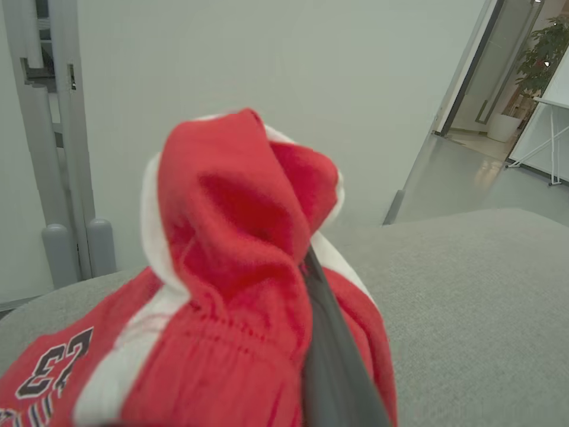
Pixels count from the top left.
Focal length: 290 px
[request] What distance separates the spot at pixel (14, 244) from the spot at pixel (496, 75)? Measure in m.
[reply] About 4.72 metres
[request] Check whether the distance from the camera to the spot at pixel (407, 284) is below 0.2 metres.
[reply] Nope
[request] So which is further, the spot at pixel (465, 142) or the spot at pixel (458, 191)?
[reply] The spot at pixel (465, 142)
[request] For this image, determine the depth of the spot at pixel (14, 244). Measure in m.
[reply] About 0.46 metres
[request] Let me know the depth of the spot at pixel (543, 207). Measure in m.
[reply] About 2.18 metres
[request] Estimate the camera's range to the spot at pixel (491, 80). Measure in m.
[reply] About 3.59 metres
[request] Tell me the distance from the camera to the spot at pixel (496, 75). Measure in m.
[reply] About 3.57 metres
